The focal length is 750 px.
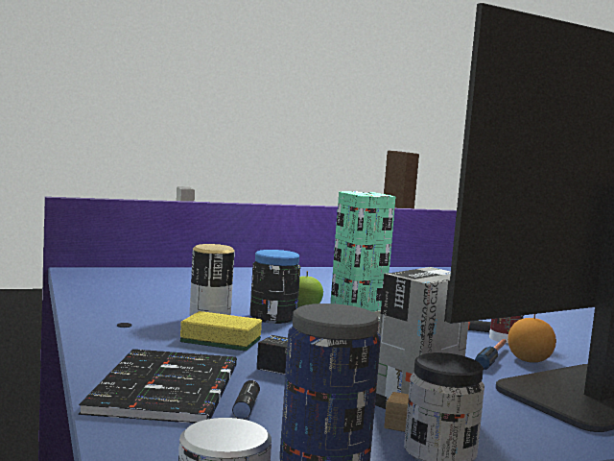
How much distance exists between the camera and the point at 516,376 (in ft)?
3.29

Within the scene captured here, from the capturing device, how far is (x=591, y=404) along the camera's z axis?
2.992ft

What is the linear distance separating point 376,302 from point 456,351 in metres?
0.40

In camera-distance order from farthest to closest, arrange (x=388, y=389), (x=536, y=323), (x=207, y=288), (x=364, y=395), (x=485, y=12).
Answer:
(x=207, y=288), (x=536, y=323), (x=388, y=389), (x=485, y=12), (x=364, y=395)

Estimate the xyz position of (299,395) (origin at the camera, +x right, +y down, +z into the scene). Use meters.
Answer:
(-0.007, 0.150, 0.685)

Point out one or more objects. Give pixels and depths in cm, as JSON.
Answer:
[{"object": "sponge", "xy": [221, 330], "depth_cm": 107.9}, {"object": "jar", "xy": [274, 285], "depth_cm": 121.8}, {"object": "can", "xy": [224, 441], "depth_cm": 68.7}]

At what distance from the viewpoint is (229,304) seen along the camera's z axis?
1205 mm

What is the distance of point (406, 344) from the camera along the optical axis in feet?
2.81

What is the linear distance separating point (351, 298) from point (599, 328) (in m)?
0.45

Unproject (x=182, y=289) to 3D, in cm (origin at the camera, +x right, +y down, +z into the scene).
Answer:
(-23.5, 11.2, 143.2)

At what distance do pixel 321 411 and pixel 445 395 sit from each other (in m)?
0.13

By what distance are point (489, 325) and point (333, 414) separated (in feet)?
2.12

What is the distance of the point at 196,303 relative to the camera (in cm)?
118.9

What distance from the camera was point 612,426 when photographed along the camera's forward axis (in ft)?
2.81

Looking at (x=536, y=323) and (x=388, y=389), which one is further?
(x=536, y=323)

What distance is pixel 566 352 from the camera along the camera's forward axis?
1170 mm

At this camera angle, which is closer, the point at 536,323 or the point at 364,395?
the point at 364,395

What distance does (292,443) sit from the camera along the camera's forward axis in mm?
696
